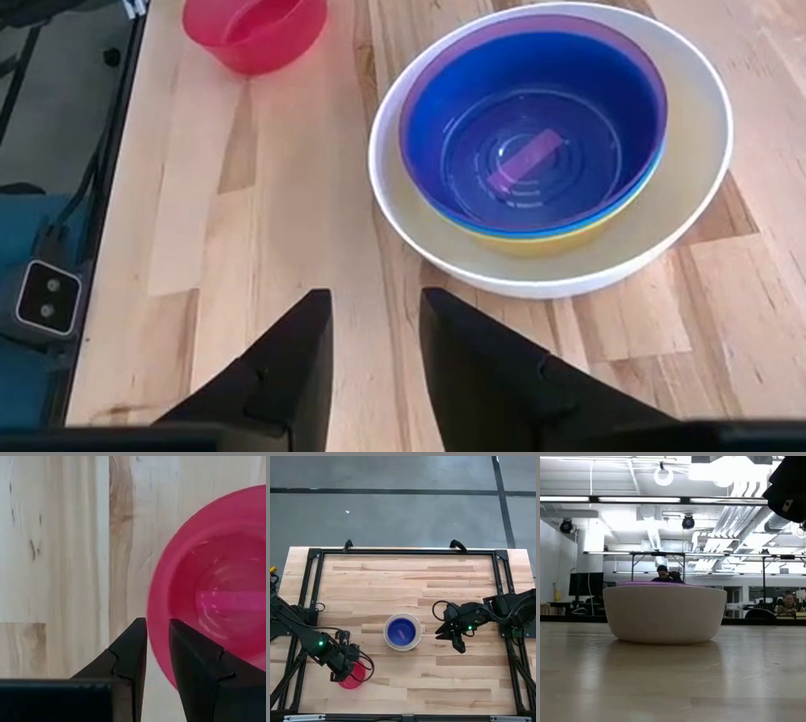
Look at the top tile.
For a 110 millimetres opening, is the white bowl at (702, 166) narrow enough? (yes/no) No.
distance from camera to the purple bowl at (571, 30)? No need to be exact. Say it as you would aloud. Two hundred sixty-eight millimetres.
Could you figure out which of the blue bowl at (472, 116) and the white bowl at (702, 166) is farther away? The blue bowl.
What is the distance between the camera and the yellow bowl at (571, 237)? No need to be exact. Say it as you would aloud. Two hundred twenty millimetres.
